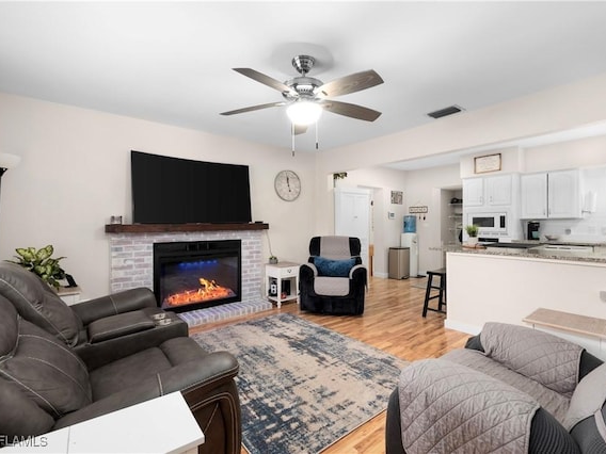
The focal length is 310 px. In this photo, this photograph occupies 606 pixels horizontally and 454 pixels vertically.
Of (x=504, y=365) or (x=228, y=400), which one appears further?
(x=504, y=365)

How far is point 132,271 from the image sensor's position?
364 centimetres

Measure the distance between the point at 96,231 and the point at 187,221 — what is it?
95cm

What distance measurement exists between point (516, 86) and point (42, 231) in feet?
15.5

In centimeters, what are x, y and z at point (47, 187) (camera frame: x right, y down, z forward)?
(-258, -40, 319)

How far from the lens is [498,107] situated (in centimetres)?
299

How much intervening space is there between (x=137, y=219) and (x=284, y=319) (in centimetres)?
213

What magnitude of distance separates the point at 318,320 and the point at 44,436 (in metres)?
3.21

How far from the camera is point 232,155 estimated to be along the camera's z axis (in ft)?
14.5

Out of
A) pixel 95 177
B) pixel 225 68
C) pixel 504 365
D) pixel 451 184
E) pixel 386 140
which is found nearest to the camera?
pixel 504 365

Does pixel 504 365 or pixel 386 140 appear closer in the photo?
pixel 504 365

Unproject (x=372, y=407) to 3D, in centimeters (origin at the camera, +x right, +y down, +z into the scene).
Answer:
(47, 121, 202)

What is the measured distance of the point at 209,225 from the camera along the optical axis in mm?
4060

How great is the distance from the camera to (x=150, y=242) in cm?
377

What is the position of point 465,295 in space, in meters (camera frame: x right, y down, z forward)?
(1.85, 0.78, 3.39)

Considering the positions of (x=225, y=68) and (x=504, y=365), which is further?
(x=225, y=68)

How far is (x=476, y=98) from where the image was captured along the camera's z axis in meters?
2.86

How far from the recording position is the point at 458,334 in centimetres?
331

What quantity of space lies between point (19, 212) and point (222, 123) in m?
2.20

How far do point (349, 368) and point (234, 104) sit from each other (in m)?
2.72

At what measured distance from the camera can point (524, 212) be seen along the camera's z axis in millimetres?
4889

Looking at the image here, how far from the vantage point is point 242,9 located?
1.73 metres

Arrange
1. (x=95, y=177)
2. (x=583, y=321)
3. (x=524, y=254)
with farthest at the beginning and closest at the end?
(x=95, y=177) → (x=524, y=254) → (x=583, y=321)
